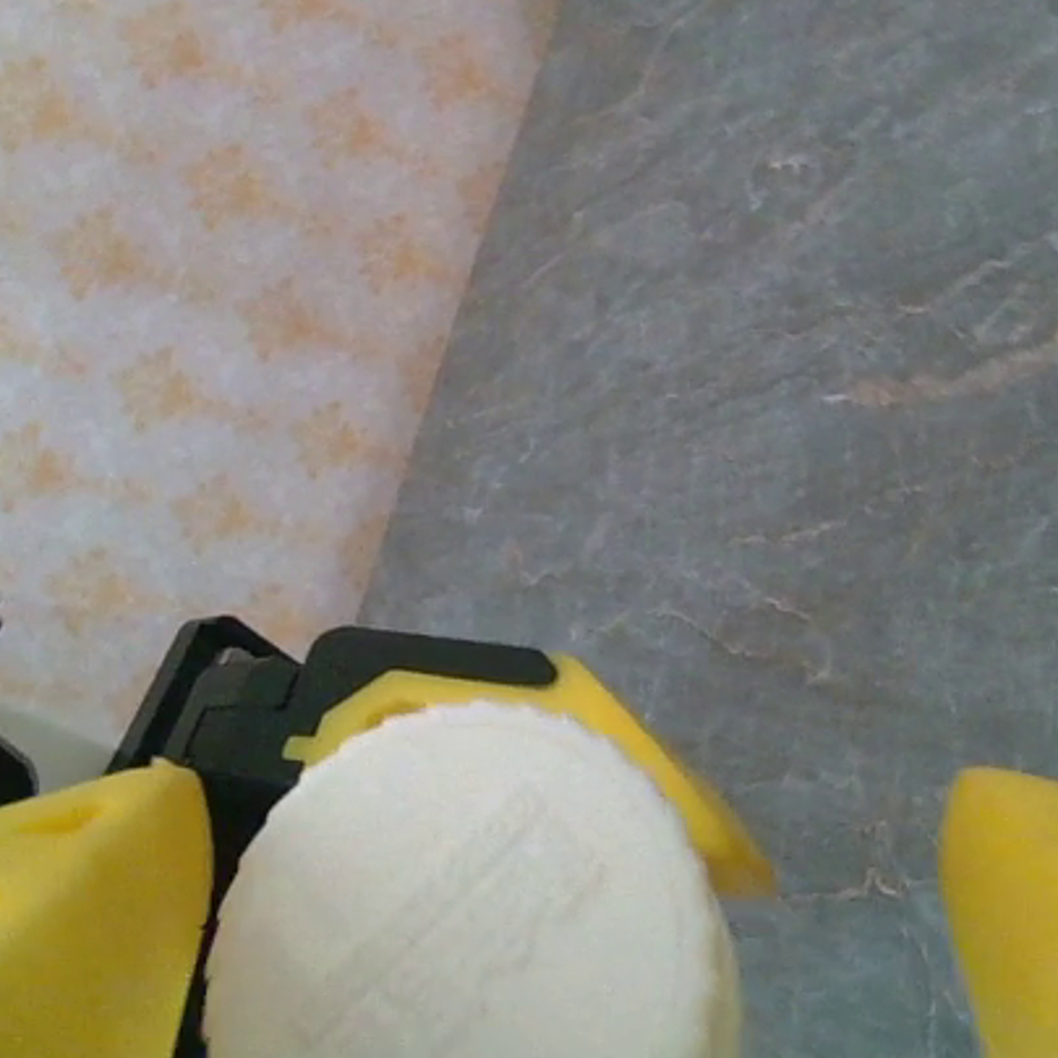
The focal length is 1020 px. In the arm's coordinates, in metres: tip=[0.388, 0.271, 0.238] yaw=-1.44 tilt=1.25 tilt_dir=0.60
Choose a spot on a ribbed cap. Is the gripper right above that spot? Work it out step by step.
Ribbed cap: at (471, 897)
Spot straight below the gripper: (576, 817)
Gap right in the image ≈ 0.003 m
Gap up in the image ≈ -0.008 m
Image right, in the arm's axes = (cos(yaw), sin(yaw)) = (cos(-1.44), sin(-1.44)) = (0.130, -0.991)
Image up, in the arm's axes = (-sin(yaw), cos(yaw)) = (0.991, 0.130)
Move = gap right × image right + gap up × image up = 0.003 × (0.130, -0.991) + (-0.008) × (0.991, 0.130) = (-0.008, -0.004) m
New position = tip + move = (0.388, 0.271) + (-0.008, -0.004) = (0.380, 0.267) m
Length of the move = √((-0.008)² + (-0.004)²) = 0.009 m
Lined up (within 0.02 m)? 0.009 < 0.02, so yes
